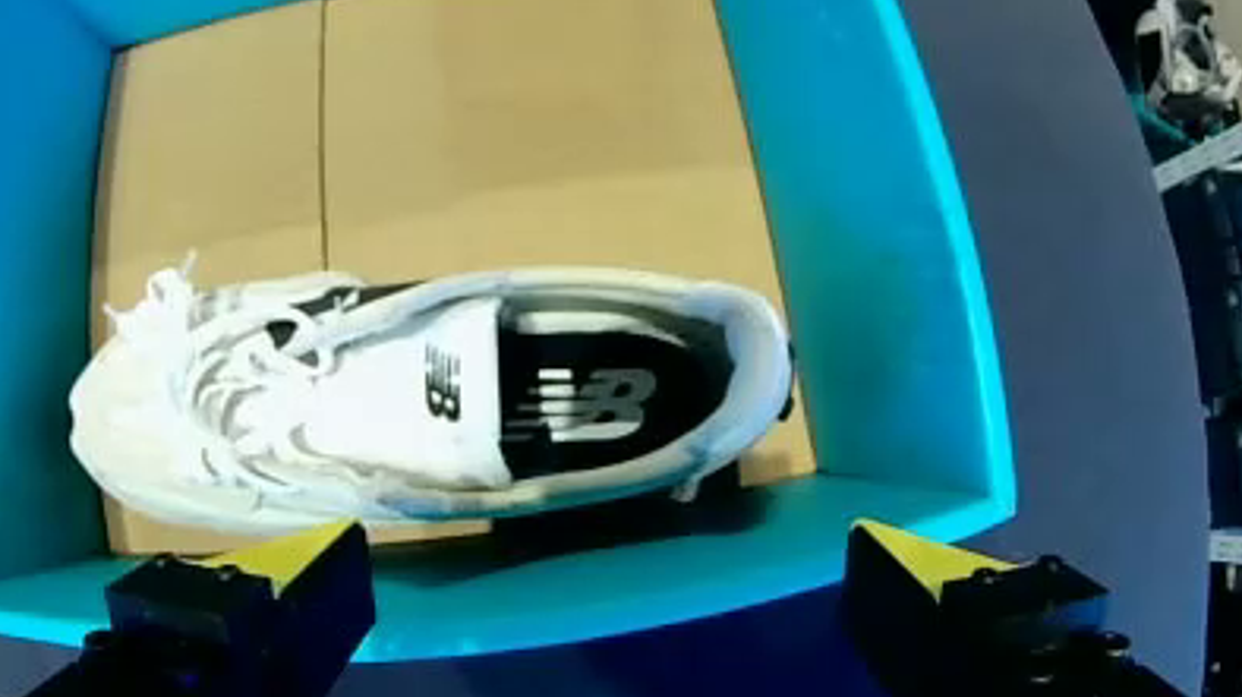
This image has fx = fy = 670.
Input: In actual dimensions, is the shoe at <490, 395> or the white tongue shorter in length?
Output: The white tongue
Input: Hey, the place where the shoe at <490, 395> is: how would the white tongue at <408, 405> have to move to get there, in the camera's left/right, up/down and forward/back? Use inches.
Output: Right: 1.0 in, up: 0.2 in and back: 0.2 in
